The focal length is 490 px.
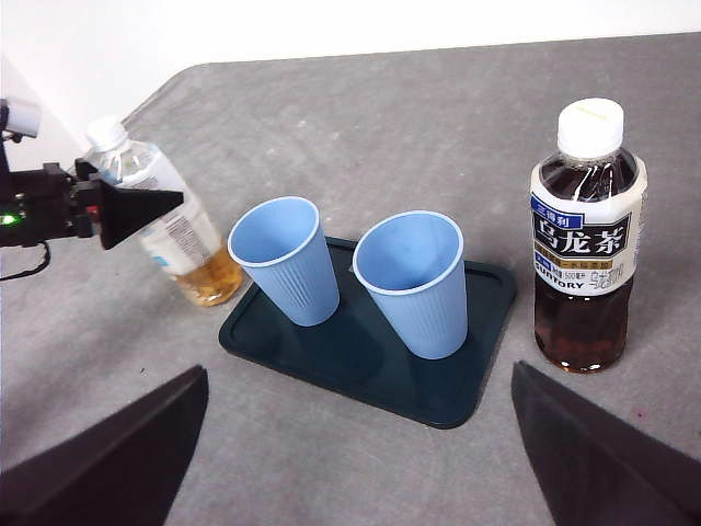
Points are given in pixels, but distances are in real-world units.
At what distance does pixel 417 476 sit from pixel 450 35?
25.20 inches

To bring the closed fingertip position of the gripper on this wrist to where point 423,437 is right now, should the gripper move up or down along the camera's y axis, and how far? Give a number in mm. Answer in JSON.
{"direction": "down", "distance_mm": 105}

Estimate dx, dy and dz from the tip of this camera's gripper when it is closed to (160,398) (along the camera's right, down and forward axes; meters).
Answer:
(-0.042, -0.001, -0.021)

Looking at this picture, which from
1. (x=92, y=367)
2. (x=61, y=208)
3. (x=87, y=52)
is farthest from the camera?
(x=87, y=52)

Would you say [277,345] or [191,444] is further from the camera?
[277,345]

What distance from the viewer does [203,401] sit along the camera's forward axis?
0.395 ft

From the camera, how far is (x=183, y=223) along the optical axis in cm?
46.0

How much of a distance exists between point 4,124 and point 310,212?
235mm

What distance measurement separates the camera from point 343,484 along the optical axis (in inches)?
14.62

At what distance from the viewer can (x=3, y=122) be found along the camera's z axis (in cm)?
35.7

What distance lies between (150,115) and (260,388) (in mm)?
682

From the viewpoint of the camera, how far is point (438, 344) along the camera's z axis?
0.396 m

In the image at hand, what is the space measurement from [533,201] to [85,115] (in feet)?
4.416

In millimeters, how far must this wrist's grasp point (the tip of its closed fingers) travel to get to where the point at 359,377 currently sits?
309

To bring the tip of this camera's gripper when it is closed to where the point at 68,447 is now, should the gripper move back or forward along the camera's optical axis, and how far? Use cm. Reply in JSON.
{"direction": "back", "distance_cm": 4.0}

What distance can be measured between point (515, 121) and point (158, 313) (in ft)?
1.560

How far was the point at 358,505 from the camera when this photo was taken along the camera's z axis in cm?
35.9

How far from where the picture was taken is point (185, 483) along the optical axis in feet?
1.344

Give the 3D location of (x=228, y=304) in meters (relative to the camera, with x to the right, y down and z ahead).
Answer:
(-0.142, 0.046, 0.535)

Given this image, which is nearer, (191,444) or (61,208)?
(191,444)

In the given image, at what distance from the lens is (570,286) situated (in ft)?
0.999

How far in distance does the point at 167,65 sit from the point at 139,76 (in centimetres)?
9.6

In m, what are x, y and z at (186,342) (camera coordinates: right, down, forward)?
(-0.180, 0.084, 0.515)

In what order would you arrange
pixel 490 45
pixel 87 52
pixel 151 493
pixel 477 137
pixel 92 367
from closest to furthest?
pixel 151 493 < pixel 92 367 < pixel 477 137 < pixel 490 45 < pixel 87 52

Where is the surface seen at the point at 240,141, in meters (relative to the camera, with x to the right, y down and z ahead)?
(-0.183, -0.184, 0.762)

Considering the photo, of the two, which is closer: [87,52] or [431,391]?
[431,391]

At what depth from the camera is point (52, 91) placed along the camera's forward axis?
50.21 inches
